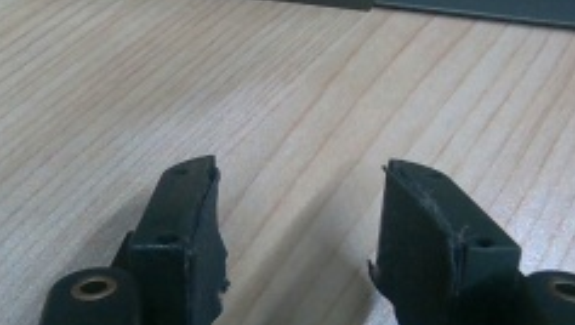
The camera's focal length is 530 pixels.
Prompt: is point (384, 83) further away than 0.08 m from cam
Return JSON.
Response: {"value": true}

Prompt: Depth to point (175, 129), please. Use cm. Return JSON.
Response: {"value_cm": 12.1}

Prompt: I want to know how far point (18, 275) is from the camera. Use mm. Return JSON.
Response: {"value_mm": 99}

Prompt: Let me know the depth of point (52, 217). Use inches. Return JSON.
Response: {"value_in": 4.2}

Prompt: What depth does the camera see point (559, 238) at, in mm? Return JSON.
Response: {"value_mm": 128}

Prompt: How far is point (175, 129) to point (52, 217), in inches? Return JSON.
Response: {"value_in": 1.3}

